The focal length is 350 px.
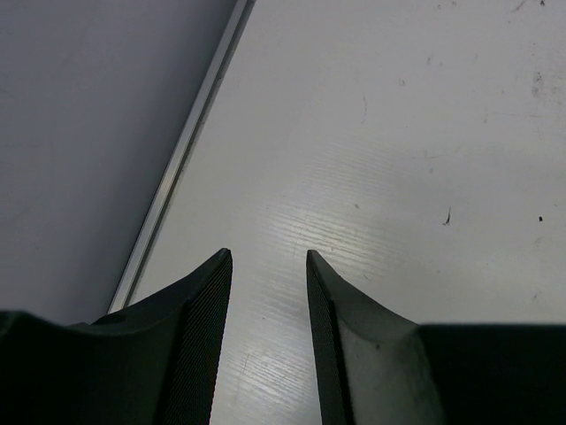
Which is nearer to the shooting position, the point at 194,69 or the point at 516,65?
the point at 516,65

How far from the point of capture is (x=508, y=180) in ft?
0.86

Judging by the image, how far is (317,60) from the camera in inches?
12.19

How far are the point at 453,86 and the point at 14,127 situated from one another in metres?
0.32

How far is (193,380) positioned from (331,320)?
0.04m

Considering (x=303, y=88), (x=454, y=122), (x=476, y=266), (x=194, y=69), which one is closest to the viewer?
(x=476, y=266)

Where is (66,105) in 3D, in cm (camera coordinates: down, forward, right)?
(-7.1, 22.2, -14.0)

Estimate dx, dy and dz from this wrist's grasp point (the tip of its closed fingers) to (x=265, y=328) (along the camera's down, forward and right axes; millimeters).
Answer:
(70, 118, -6)

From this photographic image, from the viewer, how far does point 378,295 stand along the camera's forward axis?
0.26 m

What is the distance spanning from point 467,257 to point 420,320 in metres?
0.06

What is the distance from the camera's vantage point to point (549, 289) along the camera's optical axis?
0.24 meters

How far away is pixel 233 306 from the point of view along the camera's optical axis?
27.4 cm

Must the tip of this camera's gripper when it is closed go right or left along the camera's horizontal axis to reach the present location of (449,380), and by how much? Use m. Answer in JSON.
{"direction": "right", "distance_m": 0.022}

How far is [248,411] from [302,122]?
23.4cm

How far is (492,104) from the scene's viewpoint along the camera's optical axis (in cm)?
27.8

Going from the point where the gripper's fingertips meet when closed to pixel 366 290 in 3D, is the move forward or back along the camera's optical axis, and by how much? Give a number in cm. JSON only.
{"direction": "forward", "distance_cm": 11.2}

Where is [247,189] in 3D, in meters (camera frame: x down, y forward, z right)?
(-0.021, 0.294, -0.029)

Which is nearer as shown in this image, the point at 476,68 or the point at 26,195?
the point at 26,195

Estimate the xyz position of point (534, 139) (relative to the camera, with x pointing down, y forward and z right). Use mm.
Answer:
(-59, 267, 197)

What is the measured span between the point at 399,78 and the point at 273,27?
127mm

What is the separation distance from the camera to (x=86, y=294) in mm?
286

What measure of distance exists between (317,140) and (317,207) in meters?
0.06

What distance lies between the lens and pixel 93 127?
0.807 ft

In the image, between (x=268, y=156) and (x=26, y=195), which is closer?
(x=26, y=195)

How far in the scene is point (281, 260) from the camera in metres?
0.28

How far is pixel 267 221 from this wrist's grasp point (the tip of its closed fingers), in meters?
0.14

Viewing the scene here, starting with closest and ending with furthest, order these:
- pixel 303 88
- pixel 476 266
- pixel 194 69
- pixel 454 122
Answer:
pixel 476 266 → pixel 454 122 → pixel 303 88 → pixel 194 69
